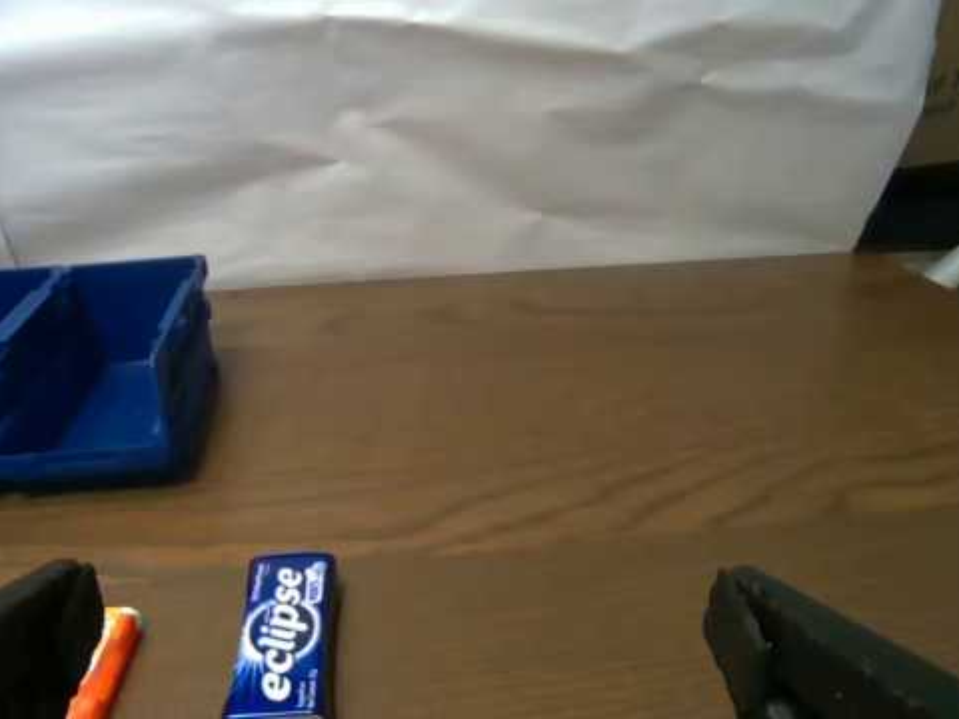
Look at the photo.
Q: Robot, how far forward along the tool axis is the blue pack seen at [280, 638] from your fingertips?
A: 0.105 meters
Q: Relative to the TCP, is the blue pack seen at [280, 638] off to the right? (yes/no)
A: no
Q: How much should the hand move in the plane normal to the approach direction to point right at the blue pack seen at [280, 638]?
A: left by 0.054 meters; down by 0.147 meters
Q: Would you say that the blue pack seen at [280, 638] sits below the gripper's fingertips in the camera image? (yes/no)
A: yes
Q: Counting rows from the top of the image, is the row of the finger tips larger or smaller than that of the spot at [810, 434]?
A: larger
